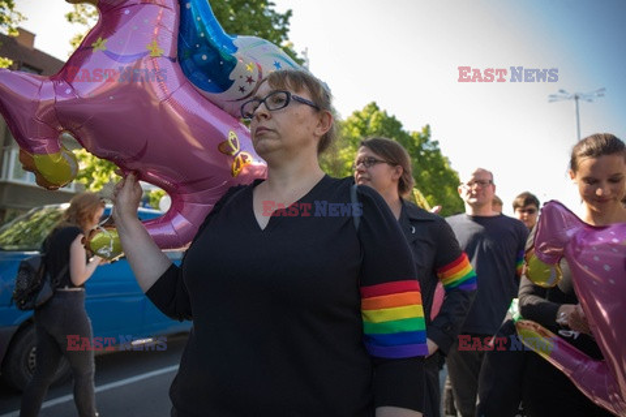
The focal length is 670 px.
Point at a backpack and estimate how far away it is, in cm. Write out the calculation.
Location: (34, 283)
Opposite edges: (22, 310), (44, 245)
Apparent size = sqrt((44 - 22)**2 + (310 - 245)**2) = 69 px
True size ~ 37.0 cm
Depth = focal length * true size / apparent size = 670 * 37.0 / 69 = 359.3 cm
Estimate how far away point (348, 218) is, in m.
1.897
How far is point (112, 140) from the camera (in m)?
2.232
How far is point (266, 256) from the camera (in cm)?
186.3
